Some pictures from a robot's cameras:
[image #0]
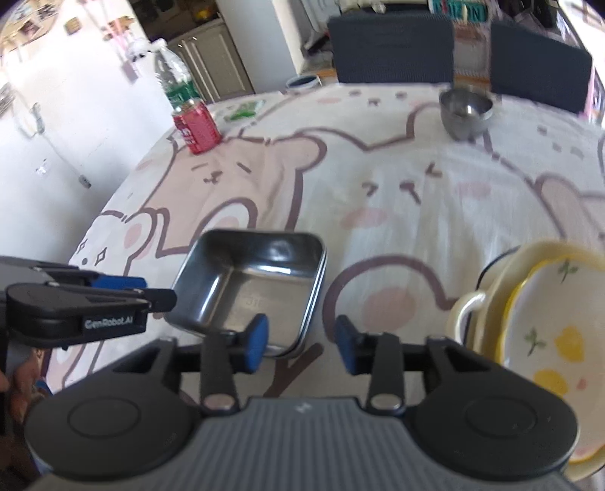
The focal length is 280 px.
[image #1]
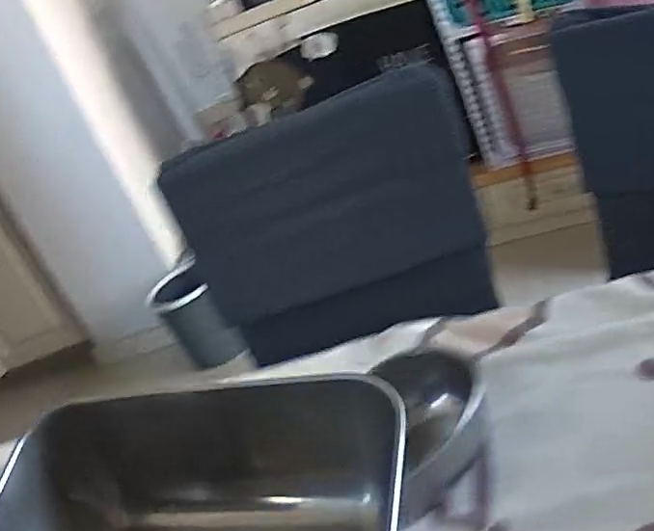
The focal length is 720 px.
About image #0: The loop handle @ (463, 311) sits 145 millimeters from the camera.
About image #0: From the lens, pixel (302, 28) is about 1726 millimeters away.
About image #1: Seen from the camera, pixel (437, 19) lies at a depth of 1819 millimeters.
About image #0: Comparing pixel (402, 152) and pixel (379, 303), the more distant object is pixel (402, 152).
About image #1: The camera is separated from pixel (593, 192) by 950 millimeters.
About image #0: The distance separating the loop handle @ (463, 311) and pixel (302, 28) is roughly 2455 millimeters.
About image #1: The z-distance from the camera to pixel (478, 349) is 497 millimeters.
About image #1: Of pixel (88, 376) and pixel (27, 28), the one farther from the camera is pixel (88, 376).
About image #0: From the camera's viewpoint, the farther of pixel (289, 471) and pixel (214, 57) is pixel (214, 57).
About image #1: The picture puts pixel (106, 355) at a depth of 2472 millimeters.
